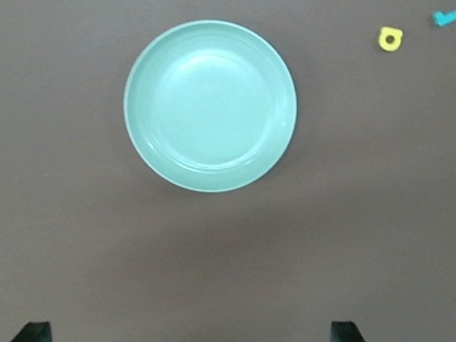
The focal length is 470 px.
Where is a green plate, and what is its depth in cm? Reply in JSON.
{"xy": [209, 93], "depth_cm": 55.6}
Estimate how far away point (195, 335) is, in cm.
62.5
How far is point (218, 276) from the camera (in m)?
0.608
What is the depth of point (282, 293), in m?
0.611
